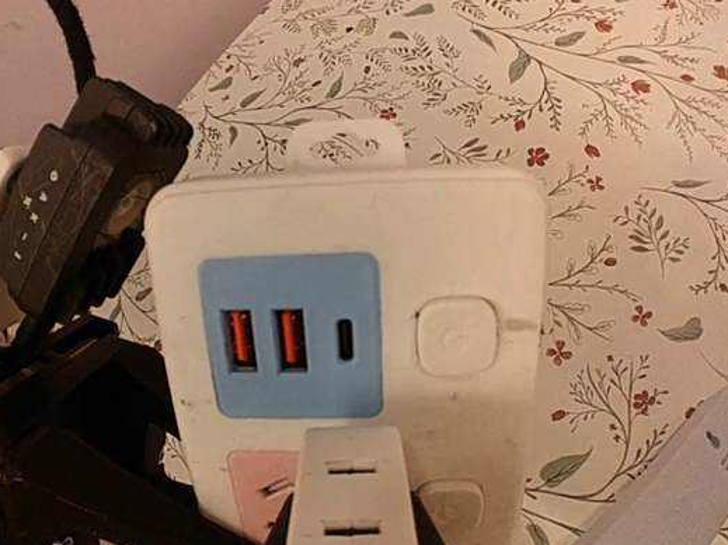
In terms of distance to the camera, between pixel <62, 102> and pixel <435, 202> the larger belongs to pixel <62, 102>.
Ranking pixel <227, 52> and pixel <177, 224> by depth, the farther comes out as pixel <227, 52>.
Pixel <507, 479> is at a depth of 3.8 inches.
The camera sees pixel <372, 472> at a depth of 3.1 inches.
